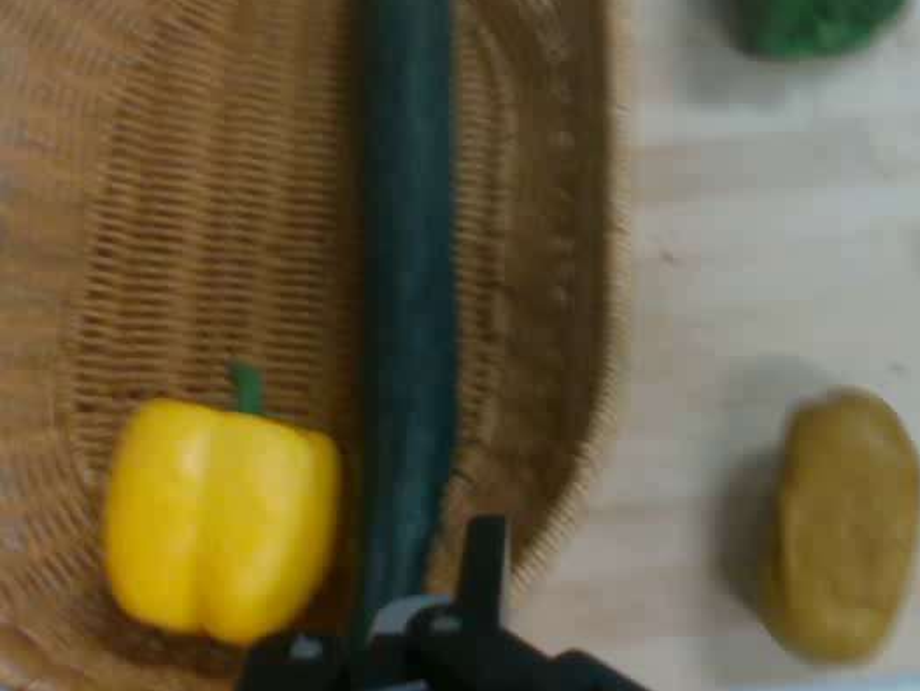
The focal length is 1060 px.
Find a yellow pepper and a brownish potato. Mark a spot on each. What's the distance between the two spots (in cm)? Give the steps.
Yellow pepper: at (219, 518), depth ≈ 34.2 cm
Brownish potato: at (843, 523), depth ≈ 34.9 cm
Offset across the image ≈ 20.2 cm
Depth offset = 34.9 - 34.2 = 0.7 cm
Straight-line distance = sqrt(offset across the image^2 + depth offset^2) = sqrt(20.2^2 + 0.7^2) = 20.2 cm
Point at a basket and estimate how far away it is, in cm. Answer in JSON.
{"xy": [580, 199], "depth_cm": 38.6}
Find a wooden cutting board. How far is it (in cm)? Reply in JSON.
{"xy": [842, 251], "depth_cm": 42.2}
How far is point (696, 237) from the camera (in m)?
0.425
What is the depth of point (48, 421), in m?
0.401
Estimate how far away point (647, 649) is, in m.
0.384
